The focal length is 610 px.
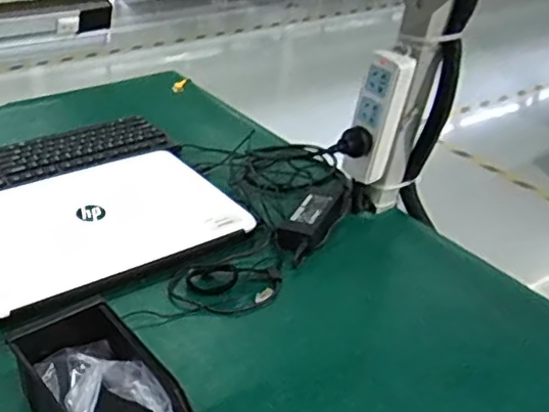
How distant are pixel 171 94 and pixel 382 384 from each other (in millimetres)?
757

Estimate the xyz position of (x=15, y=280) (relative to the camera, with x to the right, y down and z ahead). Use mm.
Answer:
(-304, 88, 666)

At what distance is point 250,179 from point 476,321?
36.6 centimetres

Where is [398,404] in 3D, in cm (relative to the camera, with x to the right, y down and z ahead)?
(11.9, 20.0, 62.4)

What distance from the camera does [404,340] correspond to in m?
0.70

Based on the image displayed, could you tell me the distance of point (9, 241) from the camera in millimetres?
721

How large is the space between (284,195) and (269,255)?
0.14 m

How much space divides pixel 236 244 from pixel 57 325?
293 mm

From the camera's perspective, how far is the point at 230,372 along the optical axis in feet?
2.07

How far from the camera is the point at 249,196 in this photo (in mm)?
885

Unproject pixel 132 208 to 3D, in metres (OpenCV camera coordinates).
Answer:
(-0.199, 0.004, 0.823)

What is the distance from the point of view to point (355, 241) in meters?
0.86

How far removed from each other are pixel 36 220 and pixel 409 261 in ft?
1.62

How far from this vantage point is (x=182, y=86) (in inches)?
47.36

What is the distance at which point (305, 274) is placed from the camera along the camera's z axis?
0.78 metres

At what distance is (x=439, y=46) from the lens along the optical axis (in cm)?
78.9

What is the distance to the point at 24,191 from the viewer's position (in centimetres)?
81.8
